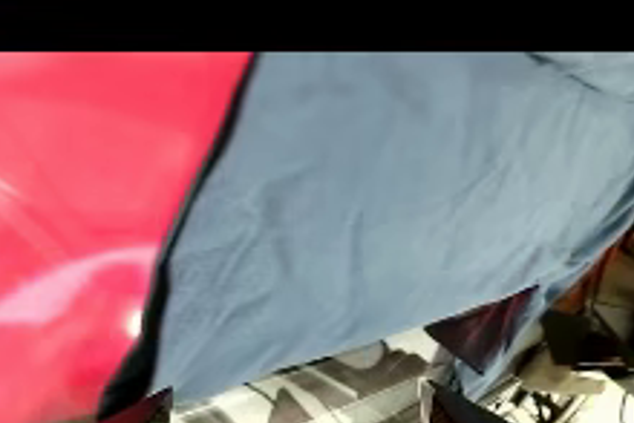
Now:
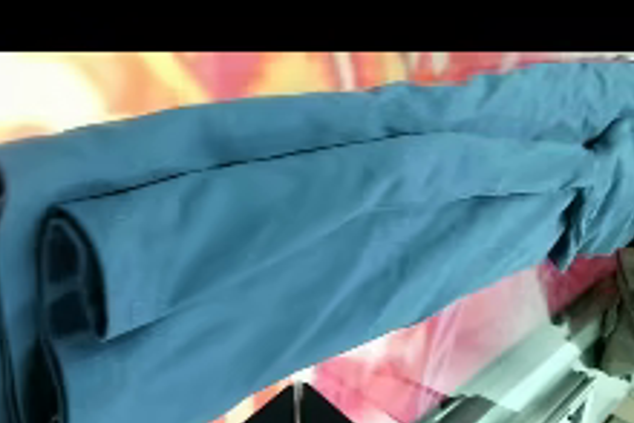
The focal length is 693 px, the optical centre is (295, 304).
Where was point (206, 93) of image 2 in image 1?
out of view
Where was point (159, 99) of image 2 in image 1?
out of view
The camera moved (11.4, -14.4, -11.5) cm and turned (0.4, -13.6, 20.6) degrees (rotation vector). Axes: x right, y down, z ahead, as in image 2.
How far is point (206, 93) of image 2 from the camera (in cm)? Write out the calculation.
In image 1: out of view, so can't triangulate
Depth ≈ 28.8 cm
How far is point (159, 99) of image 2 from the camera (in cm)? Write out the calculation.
In image 1: out of view, so can't triangulate
Depth ≈ 27.1 cm
